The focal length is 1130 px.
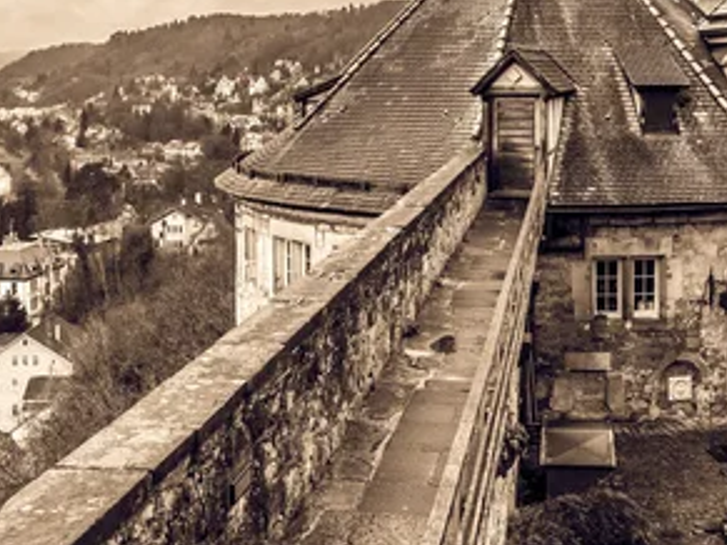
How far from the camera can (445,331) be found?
10221 mm

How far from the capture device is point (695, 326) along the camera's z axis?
20727mm

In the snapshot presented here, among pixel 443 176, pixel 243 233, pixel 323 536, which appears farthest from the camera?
pixel 243 233

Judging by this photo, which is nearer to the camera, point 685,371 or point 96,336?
point 685,371

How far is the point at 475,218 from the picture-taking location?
54.9ft

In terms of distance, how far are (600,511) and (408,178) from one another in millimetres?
6244

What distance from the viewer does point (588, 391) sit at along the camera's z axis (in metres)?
20.5

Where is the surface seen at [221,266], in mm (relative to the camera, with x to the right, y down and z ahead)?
(-6679, -313, 53633)

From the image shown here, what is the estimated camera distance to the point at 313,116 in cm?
2225

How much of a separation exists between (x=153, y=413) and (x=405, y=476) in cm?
241

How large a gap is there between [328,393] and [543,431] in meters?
11.1

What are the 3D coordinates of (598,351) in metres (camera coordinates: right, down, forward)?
(4.29, 1.43, 20.55)

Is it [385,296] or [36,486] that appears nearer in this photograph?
[36,486]

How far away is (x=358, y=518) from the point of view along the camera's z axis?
20.8ft

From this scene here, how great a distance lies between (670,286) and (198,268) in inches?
1605

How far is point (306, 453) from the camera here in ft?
21.2

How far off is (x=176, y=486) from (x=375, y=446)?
2940 mm

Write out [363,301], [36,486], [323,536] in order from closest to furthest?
[36,486] → [323,536] → [363,301]

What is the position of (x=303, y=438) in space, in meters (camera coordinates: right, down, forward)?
(-0.33, 0.93, 6.41)

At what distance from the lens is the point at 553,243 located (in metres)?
20.0

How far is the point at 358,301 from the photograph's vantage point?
309 inches

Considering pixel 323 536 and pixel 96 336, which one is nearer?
pixel 323 536

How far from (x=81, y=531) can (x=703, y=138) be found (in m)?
19.2
